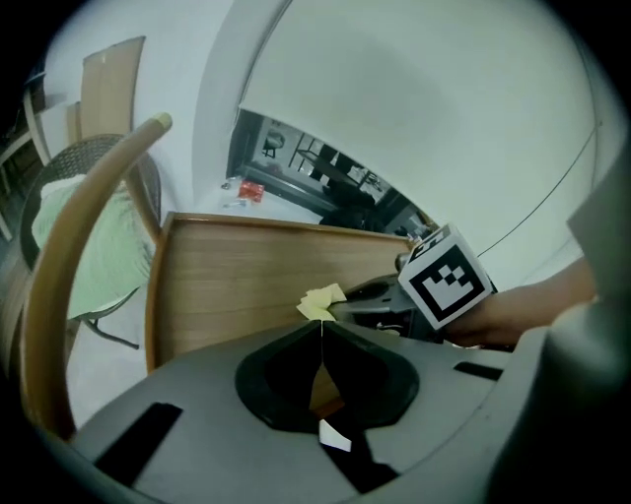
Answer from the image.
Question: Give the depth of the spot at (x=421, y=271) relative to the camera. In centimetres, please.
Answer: About 11.1 cm

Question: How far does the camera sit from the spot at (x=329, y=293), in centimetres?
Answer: About 20.9 cm

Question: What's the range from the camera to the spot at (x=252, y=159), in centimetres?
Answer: About 80.7 cm

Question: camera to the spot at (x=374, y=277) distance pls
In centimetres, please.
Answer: About 31.6 cm

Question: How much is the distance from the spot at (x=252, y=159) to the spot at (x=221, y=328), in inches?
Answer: About 38.6 in

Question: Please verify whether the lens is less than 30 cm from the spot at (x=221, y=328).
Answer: Yes

